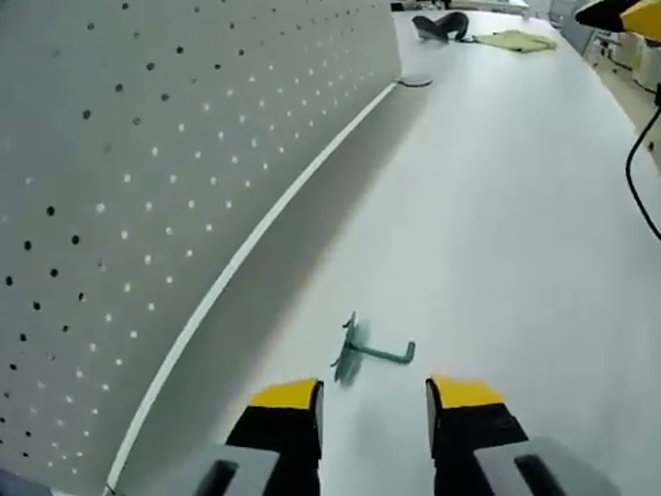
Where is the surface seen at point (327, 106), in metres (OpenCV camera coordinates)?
(-0.008, -0.160, 0.299)

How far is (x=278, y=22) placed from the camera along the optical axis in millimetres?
199

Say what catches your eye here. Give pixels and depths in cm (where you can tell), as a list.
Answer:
- white table [512,253]: 17.9 cm
- small green hook assembly [369,351]: 16.5 cm
- white pegboard mounting plate [158,144]: 15.9 cm
- black cable [631,185]
- yellow cloth [518,42]: 50.2 cm

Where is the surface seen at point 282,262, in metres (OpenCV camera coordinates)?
(-0.040, 0.012, 0.238)

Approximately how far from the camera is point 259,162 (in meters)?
0.242

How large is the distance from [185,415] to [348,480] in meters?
0.130

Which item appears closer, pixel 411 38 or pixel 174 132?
pixel 174 132

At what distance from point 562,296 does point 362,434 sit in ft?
0.517

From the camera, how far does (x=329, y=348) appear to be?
7.06 inches

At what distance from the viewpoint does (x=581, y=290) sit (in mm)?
141

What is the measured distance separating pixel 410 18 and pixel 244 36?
1.346 m

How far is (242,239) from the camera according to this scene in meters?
0.252

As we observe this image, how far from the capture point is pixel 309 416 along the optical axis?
0.081 metres

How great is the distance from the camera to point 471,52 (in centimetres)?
49.8

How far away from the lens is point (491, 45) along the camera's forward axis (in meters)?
0.528

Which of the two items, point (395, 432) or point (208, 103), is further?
point (208, 103)

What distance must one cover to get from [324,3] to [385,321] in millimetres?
322

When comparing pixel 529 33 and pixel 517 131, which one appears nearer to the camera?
pixel 517 131
